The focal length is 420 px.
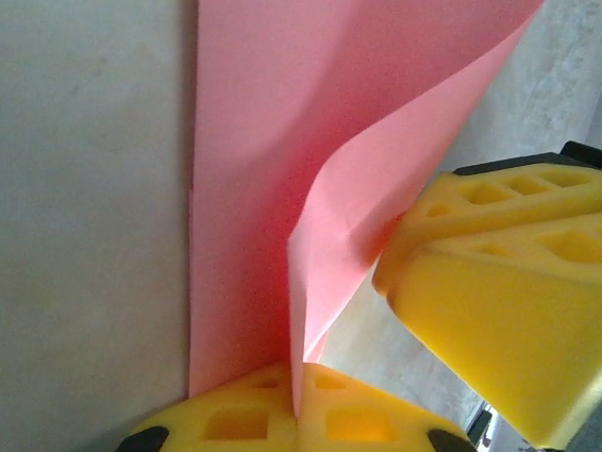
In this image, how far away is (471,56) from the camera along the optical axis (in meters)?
0.12

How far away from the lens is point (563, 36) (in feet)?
0.75

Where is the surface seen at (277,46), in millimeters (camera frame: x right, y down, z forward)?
(-4, -28, 65)

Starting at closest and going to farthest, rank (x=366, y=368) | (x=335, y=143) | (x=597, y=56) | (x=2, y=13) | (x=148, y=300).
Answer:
(x=2, y=13) → (x=148, y=300) → (x=335, y=143) → (x=366, y=368) → (x=597, y=56)

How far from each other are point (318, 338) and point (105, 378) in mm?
53

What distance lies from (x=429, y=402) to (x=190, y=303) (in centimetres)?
20.1

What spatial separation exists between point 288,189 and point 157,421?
4.4 centimetres

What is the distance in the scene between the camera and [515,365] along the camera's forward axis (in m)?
0.07

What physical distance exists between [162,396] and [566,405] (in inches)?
2.67

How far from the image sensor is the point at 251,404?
0.07m

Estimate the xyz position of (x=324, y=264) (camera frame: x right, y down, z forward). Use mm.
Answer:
(5, 8, 92)

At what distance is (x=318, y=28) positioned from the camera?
0.233ft

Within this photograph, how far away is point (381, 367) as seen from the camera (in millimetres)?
151

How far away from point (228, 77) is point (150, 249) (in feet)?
0.09

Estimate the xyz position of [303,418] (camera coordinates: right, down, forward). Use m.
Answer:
(0.000, 0.031, 0.066)

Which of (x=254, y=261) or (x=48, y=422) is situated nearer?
(x=48, y=422)

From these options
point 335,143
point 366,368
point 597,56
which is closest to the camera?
point 335,143

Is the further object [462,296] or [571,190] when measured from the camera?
[571,190]

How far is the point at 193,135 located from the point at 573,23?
26.8cm

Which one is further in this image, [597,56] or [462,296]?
[597,56]

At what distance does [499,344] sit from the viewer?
73mm

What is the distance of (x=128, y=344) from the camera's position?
0.06 meters

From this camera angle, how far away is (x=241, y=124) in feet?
0.21
